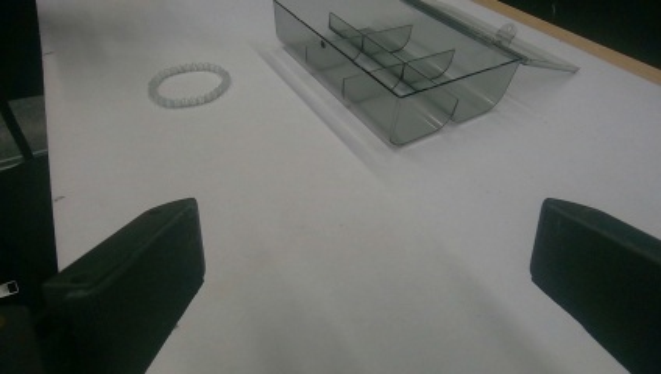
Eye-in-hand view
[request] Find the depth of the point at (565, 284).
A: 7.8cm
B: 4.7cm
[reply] A
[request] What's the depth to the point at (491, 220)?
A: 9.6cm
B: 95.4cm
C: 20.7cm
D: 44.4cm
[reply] C
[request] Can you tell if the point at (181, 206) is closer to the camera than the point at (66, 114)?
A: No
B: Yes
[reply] B
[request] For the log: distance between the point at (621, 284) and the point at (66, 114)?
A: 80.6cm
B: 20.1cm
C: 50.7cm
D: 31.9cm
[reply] D
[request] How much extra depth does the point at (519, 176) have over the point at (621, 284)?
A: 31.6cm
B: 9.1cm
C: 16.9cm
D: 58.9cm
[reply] C
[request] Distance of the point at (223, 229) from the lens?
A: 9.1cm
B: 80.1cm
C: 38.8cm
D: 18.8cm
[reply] D
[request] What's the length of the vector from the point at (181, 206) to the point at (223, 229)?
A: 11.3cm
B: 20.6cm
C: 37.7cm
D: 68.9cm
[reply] A
